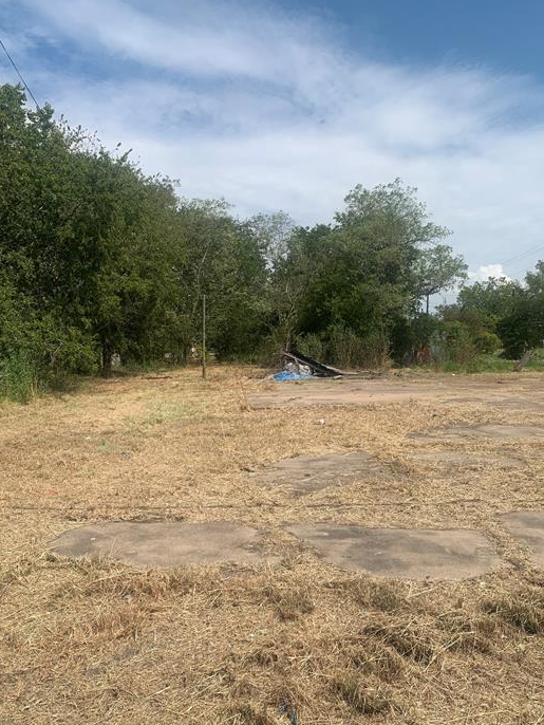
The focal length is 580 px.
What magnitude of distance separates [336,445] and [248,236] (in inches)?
900

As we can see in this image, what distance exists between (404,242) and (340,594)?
22.2 metres

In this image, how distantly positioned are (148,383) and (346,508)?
1327 cm

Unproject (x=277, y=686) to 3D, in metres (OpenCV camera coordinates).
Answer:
(0.02, 1.21, 2.14)

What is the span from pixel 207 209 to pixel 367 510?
22.5m

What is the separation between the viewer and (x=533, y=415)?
9331mm

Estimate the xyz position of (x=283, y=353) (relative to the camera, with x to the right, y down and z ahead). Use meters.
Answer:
(0.43, -0.33, 21.45)

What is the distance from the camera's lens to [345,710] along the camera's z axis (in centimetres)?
204

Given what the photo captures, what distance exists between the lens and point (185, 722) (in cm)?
196

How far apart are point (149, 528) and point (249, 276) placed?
78.6 ft

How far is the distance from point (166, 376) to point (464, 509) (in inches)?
635

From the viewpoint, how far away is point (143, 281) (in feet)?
52.6

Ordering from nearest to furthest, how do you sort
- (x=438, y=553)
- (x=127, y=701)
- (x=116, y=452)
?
(x=127, y=701) < (x=438, y=553) < (x=116, y=452)

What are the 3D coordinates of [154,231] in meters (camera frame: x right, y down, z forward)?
(-3.63, -4.03, 17.84)

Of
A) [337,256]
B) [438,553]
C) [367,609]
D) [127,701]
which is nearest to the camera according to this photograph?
[127,701]

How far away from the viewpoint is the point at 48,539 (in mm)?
3766

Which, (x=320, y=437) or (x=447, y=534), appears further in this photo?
(x=320, y=437)

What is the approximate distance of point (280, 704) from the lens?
2057mm

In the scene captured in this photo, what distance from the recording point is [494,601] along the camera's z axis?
2.72 metres

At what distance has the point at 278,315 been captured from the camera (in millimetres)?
26874

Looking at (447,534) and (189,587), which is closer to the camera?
(189,587)

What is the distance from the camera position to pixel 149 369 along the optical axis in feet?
72.5
